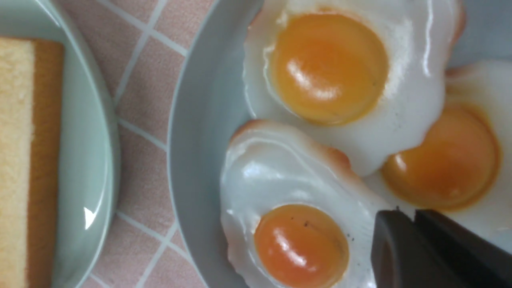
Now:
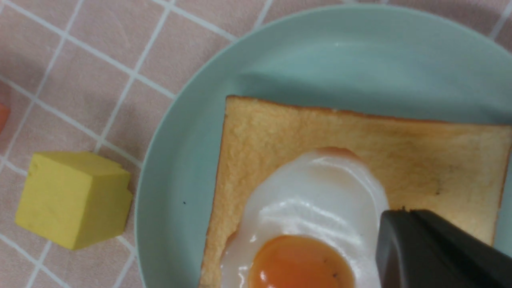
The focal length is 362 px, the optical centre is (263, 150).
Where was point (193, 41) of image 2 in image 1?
out of view
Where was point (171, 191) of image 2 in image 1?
out of view
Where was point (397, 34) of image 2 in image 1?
out of view
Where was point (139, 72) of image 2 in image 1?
out of view
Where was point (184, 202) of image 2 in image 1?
out of view
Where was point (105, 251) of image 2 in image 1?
out of view
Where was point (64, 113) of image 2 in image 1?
out of view
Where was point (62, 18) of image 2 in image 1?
out of view
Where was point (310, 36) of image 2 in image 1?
out of view
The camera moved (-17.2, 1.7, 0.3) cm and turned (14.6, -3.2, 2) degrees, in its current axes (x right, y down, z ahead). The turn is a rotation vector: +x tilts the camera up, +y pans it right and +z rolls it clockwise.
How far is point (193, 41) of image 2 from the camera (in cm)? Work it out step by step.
Same point in image 1: out of view, so can't triangulate
Depth ≈ 19.3 cm
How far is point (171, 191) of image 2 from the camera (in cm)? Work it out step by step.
Same point in image 1: out of view, so can't triangulate
Depth ≈ 18.8 cm
